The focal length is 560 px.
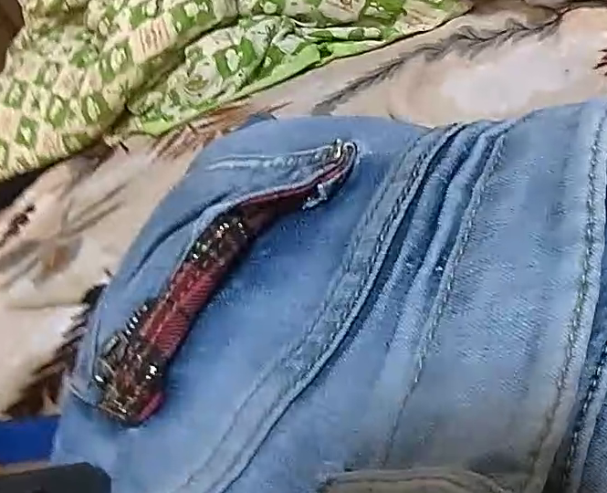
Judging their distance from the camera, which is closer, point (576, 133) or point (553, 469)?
point (553, 469)

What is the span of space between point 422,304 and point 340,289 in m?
0.028

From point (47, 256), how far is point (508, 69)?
15.53 inches

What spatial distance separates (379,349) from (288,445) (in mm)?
32

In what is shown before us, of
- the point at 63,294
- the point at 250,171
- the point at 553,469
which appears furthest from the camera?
the point at 63,294

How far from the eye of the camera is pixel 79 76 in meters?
0.630

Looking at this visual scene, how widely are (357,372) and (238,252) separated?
65 millimetres

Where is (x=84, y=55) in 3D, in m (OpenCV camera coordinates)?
(-0.276, -0.251, 0.644)

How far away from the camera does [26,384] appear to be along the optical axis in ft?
1.037

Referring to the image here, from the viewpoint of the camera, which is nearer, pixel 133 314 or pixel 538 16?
pixel 133 314

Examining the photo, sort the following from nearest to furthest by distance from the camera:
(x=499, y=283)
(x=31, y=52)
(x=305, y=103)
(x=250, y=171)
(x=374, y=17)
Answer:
(x=499, y=283) → (x=250, y=171) → (x=305, y=103) → (x=374, y=17) → (x=31, y=52)

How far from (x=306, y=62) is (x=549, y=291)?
449mm

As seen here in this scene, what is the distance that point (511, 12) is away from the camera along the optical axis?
0.436 m

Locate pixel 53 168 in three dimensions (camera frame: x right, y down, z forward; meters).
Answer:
(-0.319, -0.113, 0.669)

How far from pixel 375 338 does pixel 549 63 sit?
0.943ft

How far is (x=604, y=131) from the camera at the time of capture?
13.0 centimetres

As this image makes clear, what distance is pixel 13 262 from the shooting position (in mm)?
499

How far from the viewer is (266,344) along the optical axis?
151 mm

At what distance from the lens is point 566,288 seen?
0.111 metres

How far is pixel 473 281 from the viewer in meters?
0.125

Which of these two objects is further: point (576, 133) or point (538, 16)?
point (538, 16)

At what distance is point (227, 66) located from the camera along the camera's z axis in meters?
0.535

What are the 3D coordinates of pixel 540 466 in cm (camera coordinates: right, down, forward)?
(4.2, 3.8, 8.8)
